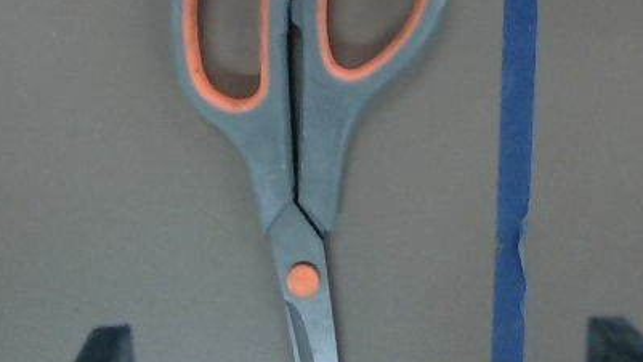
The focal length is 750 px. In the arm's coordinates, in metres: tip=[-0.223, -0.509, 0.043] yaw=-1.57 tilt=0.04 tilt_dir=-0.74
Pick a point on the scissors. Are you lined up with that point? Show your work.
Scissors: pixel (299, 199)
Going straight down, the gripper lands at: (334, 244)
Offset right in the picture ≈ -0.010 m
Offset up in the picture ≈ 0.015 m
Picture right, in the arm's axes = (cos(yaw), sin(yaw)) = (cos(-1.57), sin(-1.57)) = (0.001, -1.000)
Picture up, in the arm's axes = (-sin(yaw), cos(yaw)) = (1.000, 0.001)
Move = offset right × picture right + offset up × picture up = -0.010 × (0.001, -1.000) + 0.015 × (1.000, 0.001) = (0.015, 0.010) m
Goal = tip + move = (-0.223, -0.509) + (0.015, 0.010) = (-0.208, -0.499) m
Length of the move = √(0.015² + 0.010²) = 0.018 m
Lined up (within 0.02 m)? 0.018 < 0.02, so yes
